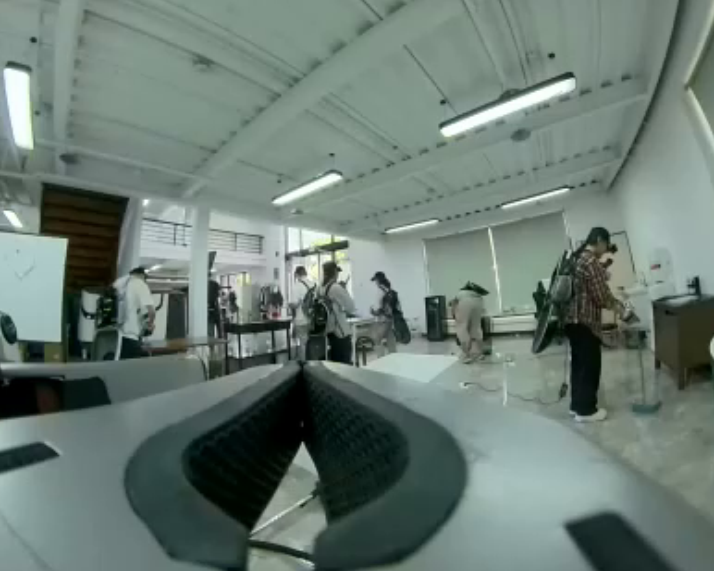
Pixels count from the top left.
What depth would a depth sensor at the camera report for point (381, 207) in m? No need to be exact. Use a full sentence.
From where the picture was taken, point (381, 207) is about 5.4 m away.
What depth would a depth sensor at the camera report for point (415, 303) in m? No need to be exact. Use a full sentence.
From where the picture was taken, point (415, 303) is about 6.3 m away.
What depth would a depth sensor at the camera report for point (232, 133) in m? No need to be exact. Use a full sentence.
From where the picture was taken, point (232, 133) is about 2.4 m away.
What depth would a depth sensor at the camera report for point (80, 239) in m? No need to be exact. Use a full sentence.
From where the picture was taken, point (80, 239) is about 3.0 m away.
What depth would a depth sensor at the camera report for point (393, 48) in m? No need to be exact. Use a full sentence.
From where the picture was taken, point (393, 48) is about 1.4 m away.
